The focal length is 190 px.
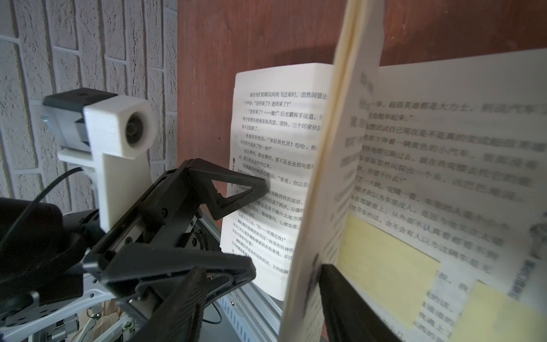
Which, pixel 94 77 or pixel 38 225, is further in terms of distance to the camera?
pixel 94 77

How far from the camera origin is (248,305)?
305 millimetres

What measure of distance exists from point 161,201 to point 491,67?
0.773 ft

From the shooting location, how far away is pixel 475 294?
0.368 feet

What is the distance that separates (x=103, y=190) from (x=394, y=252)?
0.706ft

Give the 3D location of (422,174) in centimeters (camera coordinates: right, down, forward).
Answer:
(10.4, 0.4, 12.6)

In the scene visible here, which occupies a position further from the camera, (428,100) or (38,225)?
(38,225)

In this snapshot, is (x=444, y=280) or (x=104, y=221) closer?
(x=444, y=280)

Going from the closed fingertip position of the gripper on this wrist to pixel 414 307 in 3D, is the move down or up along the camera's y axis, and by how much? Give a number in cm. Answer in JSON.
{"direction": "down", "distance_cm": 4.2}

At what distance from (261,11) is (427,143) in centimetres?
24.1

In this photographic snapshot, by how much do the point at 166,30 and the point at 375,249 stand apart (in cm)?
71.3

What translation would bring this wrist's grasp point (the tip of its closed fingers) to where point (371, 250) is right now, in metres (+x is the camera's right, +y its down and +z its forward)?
(0.086, 0.012, 0.060)

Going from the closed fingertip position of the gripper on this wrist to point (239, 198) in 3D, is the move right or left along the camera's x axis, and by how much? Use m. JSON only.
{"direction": "left", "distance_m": 0.027}

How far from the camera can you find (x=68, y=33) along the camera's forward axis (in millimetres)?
448

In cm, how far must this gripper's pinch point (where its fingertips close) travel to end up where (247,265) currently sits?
3.2

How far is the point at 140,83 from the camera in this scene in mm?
554

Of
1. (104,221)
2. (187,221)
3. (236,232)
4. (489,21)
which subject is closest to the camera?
(489,21)

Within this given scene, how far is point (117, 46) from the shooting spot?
506mm

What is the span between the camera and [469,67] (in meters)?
0.109

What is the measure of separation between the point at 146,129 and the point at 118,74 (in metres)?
0.536

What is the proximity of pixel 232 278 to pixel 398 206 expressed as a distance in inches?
4.97

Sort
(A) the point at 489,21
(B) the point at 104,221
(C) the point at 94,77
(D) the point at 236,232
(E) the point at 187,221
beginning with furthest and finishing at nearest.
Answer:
(C) the point at 94,77 > (D) the point at 236,232 > (E) the point at 187,221 > (B) the point at 104,221 > (A) the point at 489,21

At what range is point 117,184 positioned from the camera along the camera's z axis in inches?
5.76

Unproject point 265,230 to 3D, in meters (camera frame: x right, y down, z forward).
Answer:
(0.001, 0.066, 0.217)

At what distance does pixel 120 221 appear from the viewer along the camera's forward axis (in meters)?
0.153

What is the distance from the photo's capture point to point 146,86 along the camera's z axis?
566 mm

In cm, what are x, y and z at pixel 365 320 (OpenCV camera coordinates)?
(3.3, 4.6, 6.1)
